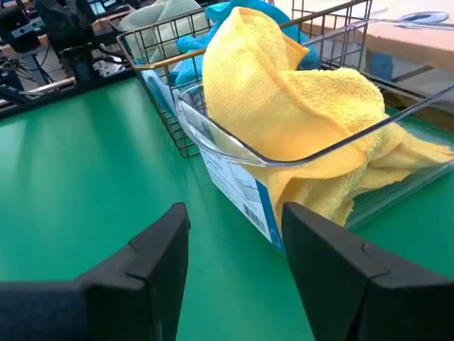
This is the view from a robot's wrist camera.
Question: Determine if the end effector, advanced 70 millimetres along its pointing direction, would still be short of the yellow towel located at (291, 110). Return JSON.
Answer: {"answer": true}

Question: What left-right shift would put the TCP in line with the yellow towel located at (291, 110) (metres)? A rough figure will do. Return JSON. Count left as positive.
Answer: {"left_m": -0.05}

